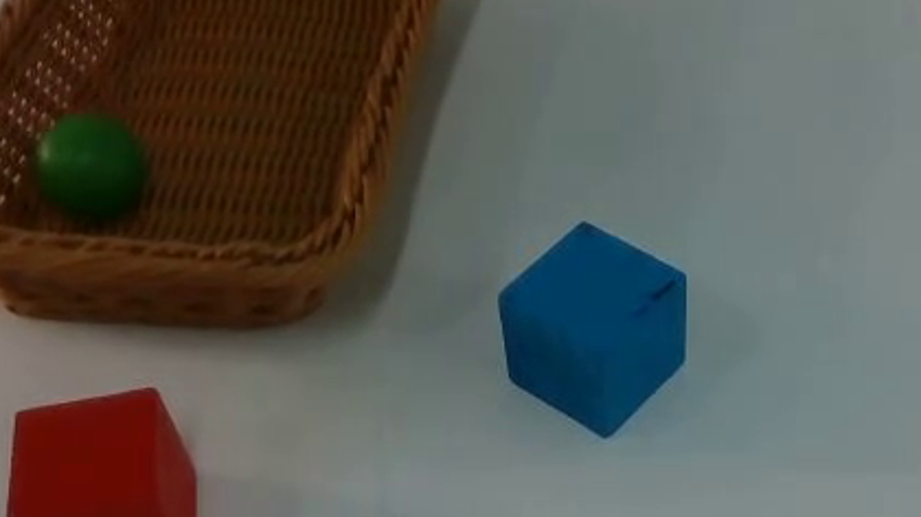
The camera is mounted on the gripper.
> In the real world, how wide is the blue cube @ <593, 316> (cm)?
7 cm.
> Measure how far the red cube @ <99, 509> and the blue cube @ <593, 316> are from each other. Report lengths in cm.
17 cm.
